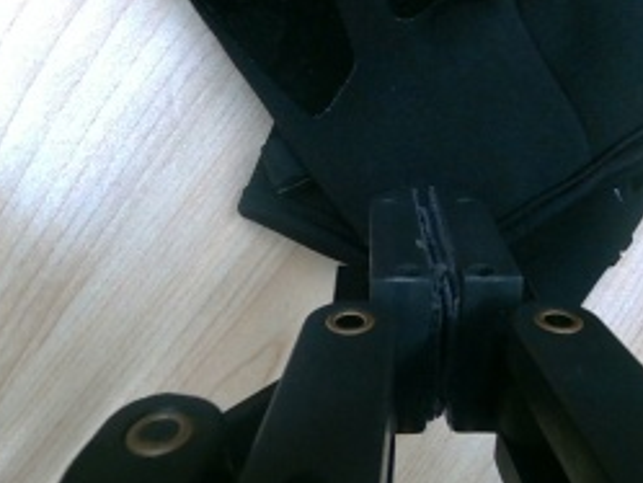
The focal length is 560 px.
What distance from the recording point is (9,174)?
15.0cm

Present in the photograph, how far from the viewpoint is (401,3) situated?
0.405 ft

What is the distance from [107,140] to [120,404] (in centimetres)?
6.7

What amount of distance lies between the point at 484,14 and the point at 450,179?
0.04 meters

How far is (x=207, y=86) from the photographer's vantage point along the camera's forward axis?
152 millimetres

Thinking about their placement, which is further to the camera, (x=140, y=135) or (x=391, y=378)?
(x=140, y=135)

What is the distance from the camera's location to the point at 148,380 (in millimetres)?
148

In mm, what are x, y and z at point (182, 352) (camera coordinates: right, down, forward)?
(-35, 29, 148)

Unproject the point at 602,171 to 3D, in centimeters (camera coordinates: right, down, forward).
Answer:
(6.1, -1.5, 11.6)

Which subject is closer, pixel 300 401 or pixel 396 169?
pixel 300 401

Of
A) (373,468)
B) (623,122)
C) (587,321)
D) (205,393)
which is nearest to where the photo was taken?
(373,468)

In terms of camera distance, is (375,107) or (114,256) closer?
(375,107)

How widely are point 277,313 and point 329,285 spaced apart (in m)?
0.01

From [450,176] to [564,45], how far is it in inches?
1.51

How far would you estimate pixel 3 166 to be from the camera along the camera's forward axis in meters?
0.15

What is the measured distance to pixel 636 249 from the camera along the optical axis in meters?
0.15

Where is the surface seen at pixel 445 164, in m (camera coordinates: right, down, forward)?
(0.028, -0.017, 0.122)

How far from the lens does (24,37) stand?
0.497 ft

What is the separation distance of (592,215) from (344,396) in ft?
0.29

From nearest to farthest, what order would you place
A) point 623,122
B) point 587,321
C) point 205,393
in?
point 587,321 < point 623,122 < point 205,393

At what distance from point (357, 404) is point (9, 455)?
0.12 metres

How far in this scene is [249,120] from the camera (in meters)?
0.15

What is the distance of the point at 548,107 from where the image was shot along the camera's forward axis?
116 millimetres
